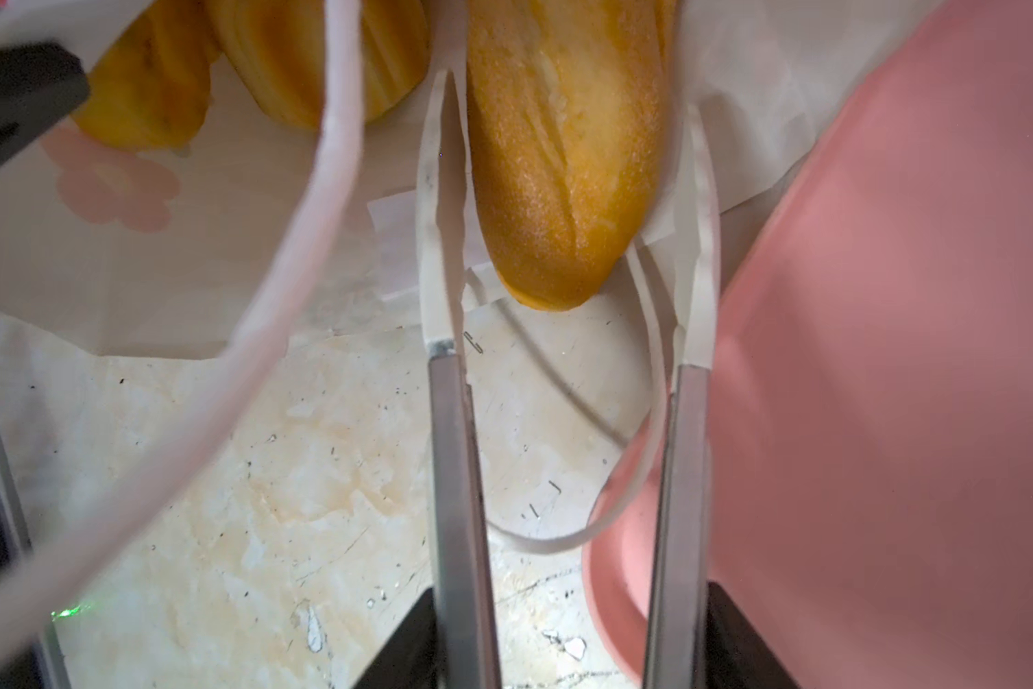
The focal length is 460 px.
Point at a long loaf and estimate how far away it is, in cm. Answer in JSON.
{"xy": [561, 180], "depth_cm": 12.5}
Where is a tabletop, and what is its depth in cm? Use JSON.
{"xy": [256, 485], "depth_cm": 22.1}
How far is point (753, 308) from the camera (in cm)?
14.4
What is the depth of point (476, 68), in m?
0.123
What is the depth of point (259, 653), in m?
0.205
